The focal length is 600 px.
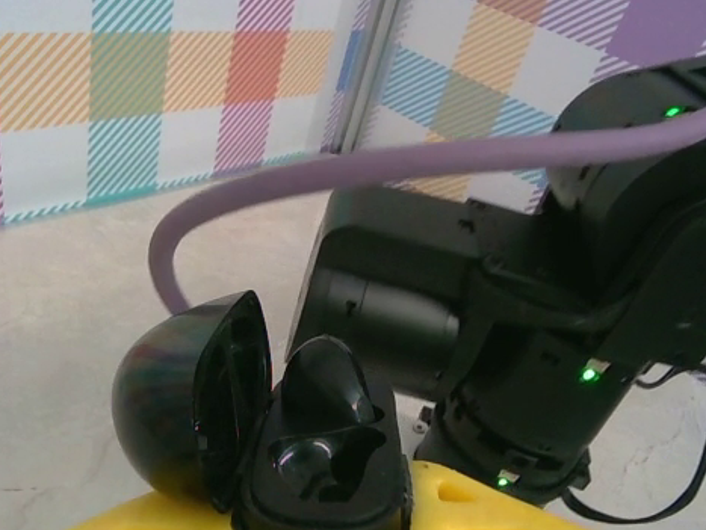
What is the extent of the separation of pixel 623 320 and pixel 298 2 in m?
0.66

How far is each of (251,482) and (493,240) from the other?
0.15 m

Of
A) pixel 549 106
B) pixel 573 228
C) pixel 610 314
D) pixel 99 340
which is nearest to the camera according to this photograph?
pixel 610 314

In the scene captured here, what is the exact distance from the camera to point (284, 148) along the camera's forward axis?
2.776 feet

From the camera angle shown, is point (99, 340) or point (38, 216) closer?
point (99, 340)

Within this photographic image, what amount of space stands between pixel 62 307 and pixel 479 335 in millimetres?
389

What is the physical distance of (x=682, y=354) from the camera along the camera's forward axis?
17.6 centimetres

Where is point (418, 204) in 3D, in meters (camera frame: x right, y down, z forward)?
(0.022, -0.021, 0.206)

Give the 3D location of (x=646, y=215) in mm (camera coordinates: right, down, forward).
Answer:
(77, -13, 161)

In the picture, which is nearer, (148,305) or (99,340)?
(99,340)

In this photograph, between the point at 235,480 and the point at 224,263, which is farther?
the point at 224,263

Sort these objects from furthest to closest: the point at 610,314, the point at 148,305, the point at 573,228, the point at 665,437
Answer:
the point at 665,437 > the point at 148,305 > the point at 573,228 > the point at 610,314

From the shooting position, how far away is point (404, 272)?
192 mm

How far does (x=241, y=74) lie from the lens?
0.71m

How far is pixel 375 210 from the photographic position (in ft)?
0.64

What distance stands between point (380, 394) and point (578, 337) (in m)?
0.12

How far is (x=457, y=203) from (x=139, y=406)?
162 millimetres

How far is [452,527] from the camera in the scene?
0.07 metres

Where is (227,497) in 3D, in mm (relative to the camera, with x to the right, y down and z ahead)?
(-15, 28, 71)

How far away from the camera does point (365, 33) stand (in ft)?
2.76

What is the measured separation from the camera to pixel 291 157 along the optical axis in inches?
34.21

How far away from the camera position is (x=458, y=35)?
79.8cm

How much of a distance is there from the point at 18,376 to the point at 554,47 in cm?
67.2
